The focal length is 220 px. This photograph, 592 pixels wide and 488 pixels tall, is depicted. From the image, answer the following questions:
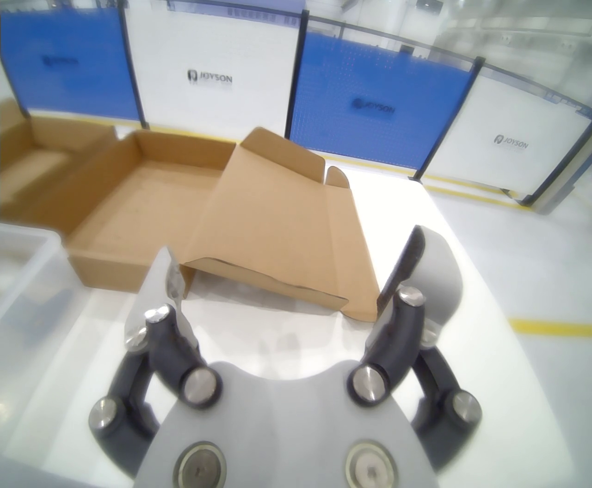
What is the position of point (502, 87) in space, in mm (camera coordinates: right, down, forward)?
(1909, -1333, 1793)

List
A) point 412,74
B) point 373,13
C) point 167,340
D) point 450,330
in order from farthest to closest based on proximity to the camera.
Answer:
point 412,74, point 373,13, point 450,330, point 167,340

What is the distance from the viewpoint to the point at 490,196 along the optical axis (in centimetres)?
247.8

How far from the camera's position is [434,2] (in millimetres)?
1493

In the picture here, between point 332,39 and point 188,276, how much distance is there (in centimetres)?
219.4

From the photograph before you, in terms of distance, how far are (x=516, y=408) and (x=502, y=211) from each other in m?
2.942

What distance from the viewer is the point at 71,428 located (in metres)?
0.179

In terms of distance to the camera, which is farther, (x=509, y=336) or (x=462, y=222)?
(x=462, y=222)

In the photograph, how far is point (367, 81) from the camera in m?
1.863

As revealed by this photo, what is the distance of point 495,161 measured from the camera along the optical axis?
2266 millimetres

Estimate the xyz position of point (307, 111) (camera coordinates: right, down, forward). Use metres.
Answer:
(0.177, -1.170, 2.066)

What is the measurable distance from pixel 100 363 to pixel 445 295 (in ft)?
1.009

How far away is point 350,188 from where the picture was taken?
516 millimetres

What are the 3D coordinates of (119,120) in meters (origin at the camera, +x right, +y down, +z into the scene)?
(-1.784, -1.220, 2.270)

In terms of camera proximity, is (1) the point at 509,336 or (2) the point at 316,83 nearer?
(1) the point at 509,336

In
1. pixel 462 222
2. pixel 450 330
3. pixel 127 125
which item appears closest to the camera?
pixel 450 330

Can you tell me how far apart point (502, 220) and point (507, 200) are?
0.570 meters

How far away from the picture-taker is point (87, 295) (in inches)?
10.35

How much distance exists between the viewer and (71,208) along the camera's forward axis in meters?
0.320

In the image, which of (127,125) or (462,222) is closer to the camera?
(462,222)

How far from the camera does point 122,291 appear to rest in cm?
27.4

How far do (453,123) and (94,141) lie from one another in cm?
271.7

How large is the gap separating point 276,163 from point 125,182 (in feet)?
0.969
